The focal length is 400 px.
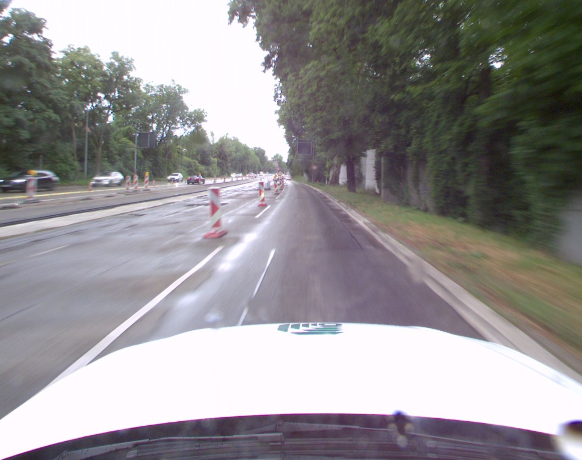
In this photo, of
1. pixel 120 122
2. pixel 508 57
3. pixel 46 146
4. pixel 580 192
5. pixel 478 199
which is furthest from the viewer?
pixel 120 122

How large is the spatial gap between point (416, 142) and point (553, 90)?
1001cm

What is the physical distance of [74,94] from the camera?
5105cm

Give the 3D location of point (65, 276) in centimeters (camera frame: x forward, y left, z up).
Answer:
(633, 343, -66)

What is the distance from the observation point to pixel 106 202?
20.8 meters

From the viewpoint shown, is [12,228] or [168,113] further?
[168,113]

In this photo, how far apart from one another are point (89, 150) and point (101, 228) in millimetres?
42152

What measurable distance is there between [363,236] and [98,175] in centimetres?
4189

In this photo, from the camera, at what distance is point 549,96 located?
6.33 meters

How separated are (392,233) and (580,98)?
4.49 metres

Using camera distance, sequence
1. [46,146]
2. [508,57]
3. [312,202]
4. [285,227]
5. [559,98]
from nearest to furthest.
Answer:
[508,57]
[559,98]
[285,227]
[312,202]
[46,146]

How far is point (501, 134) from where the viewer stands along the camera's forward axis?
14042 mm

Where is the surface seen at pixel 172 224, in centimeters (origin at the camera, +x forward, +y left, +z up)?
(1275, 374, 23)

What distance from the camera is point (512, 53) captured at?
5.06 m

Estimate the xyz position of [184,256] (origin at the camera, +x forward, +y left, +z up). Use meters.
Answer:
(7.74, 2.00, -0.46)

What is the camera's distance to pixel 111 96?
49141mm

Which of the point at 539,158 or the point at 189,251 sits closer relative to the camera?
the point at 539,158

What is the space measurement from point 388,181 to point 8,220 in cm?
1945

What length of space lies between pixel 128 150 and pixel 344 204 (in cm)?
4928

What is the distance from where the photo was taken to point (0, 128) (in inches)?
1222

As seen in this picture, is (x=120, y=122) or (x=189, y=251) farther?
(x=120, y=122)

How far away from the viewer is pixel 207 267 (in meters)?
6.74

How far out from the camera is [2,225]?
12244mm
